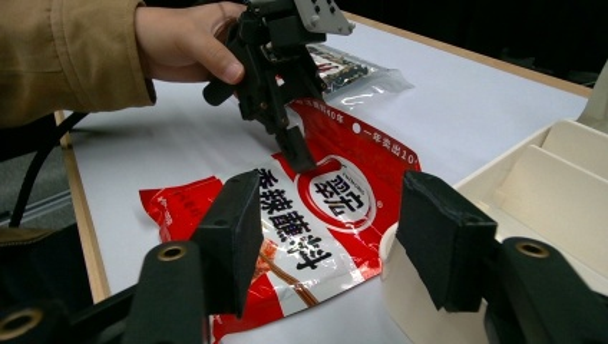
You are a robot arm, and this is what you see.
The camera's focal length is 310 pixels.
distance from the red packet at (316, 221) to point (101, 49) is roughly 23.4 centimeters
In the comparison between point (339, 119) and point (392, 113), the closer to the camera is point (339, 119).
The red packet at (316, 221) is at a depth of 24.0 centimeters.
Along the camera's viewing axis, point (234, 119) is 36.6 centimeters out.
Of point (473, 303) and point (182, 49), the lower depth value goes to point (473, 303).
In this image, the depth of point (101, 49) is roughly 26.5 centimeters.
The range from the camera to point (161, 27) is 26.3 centimeters.
